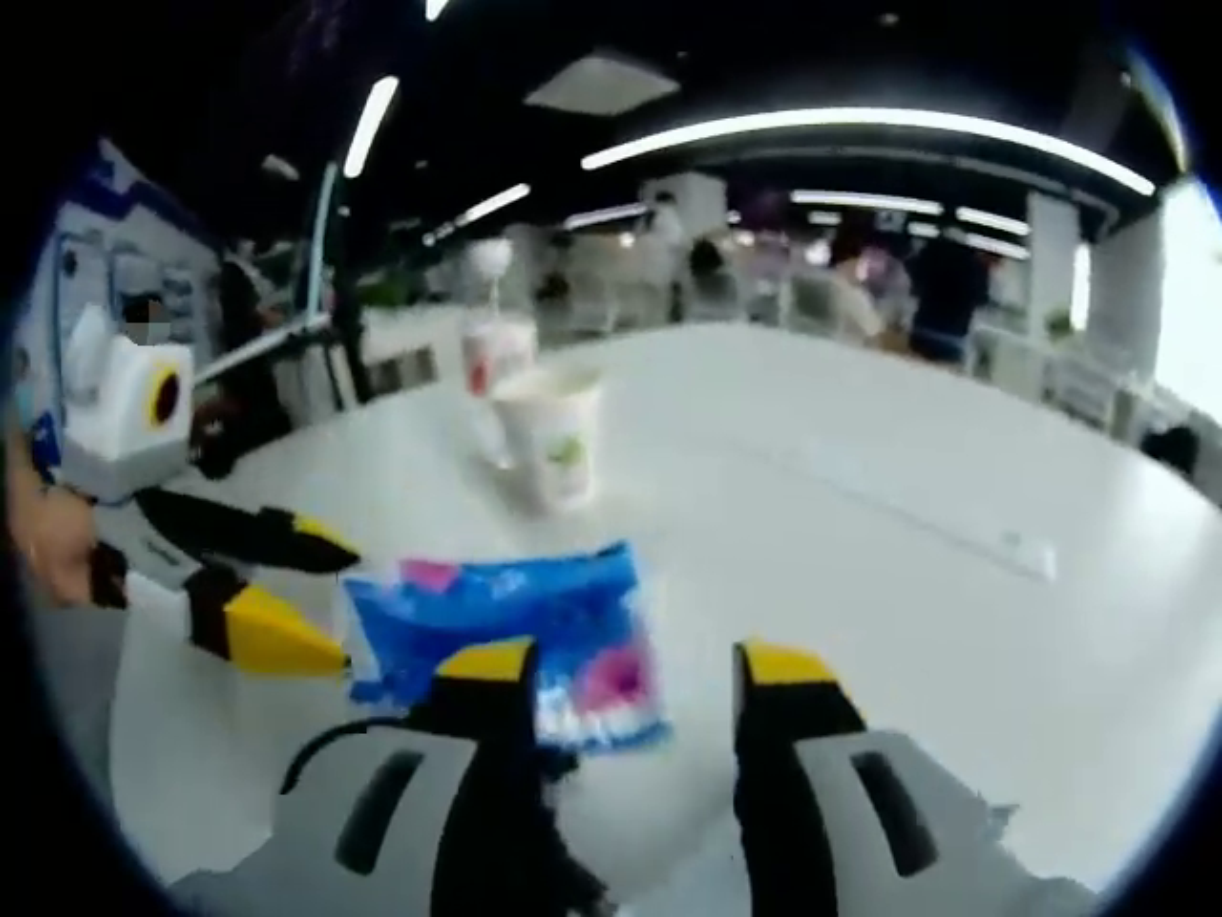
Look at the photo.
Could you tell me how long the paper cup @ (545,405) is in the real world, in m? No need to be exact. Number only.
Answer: 0.10
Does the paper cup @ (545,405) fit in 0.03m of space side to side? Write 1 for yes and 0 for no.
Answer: 0
